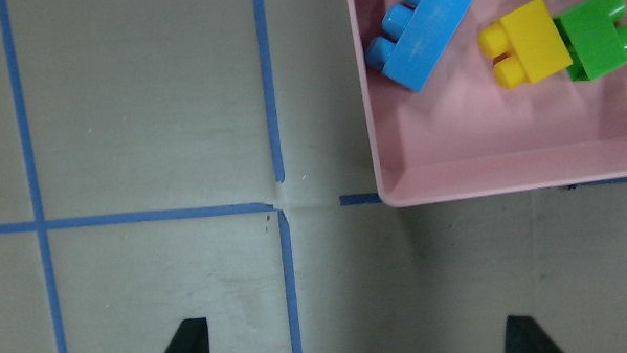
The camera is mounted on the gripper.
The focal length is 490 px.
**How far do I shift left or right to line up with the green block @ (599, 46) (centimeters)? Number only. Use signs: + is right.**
21.8

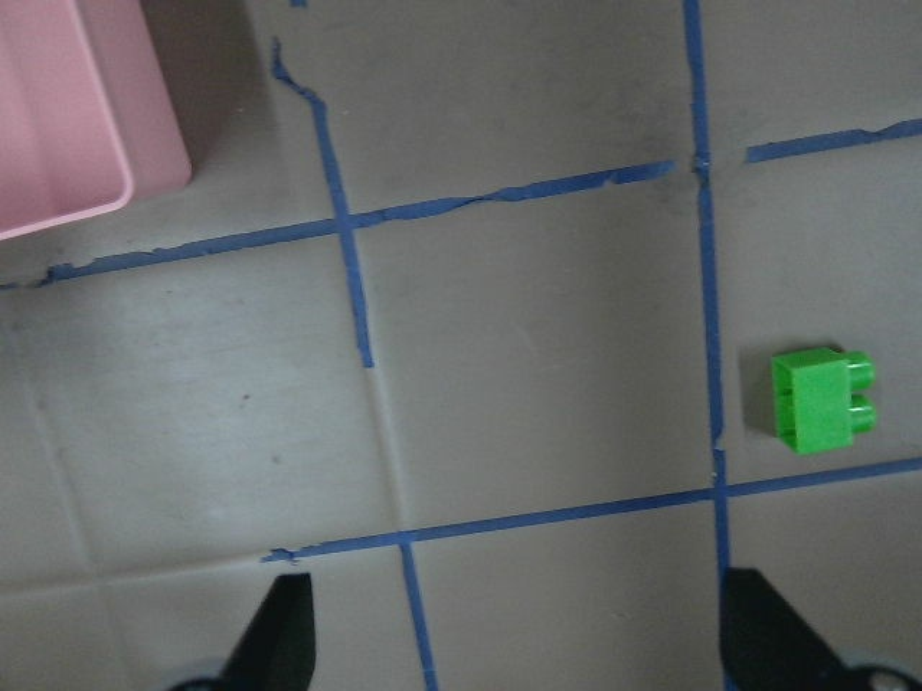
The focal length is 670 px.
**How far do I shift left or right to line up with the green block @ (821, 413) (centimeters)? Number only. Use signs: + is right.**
22.5

